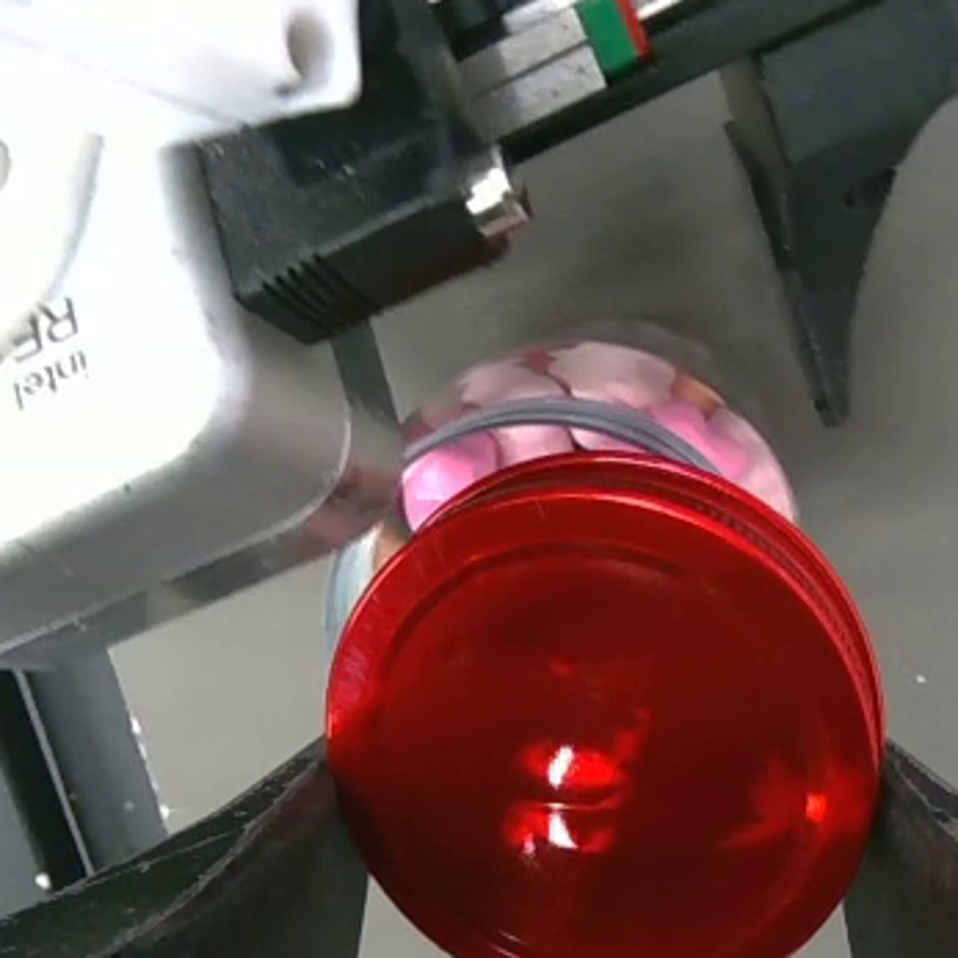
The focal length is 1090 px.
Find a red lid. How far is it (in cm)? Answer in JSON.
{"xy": [603, 708], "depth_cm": 11.7}
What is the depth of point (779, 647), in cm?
11.2
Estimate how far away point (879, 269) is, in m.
0.246
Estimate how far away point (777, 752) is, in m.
0.114
